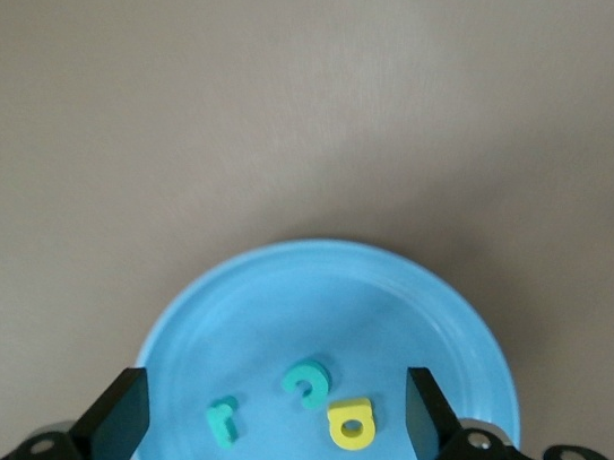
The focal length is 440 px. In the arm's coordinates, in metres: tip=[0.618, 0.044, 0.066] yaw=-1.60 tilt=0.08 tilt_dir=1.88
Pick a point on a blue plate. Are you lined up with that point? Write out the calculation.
Blue plate: pixel (349, 306)
Going straight down, the gripper lands at: (297, 311)
Gap right in the picture ≈ 0.028 m
Gap up in the picture ≈ 0.003 m
Picture right, in the arm's axes = (cos(yaw), sin(yaw)) = (cos(-1.60), sin(-1.60)) = (-0.029, -1.000)
Picture up, in the arm's axes = (-sin(yaw), cos(yaw)) = (1.000, -0.029)
Move = gap right × picture right + gap up × picture up = 0.028 × (-0.029, -1.000) + 0.003 × (1.000, -0.029) = (0.002, -0.028) m
Goal = tip + move = (0.618, 0.044) + (0.002, -0.028) = (0.620, 0.016) m
Length of the move = √(0.002² + (-0.028)²) = 0.028 m
Lined up (within 0.02 m)? 0.028 ≥ 0.02, so no
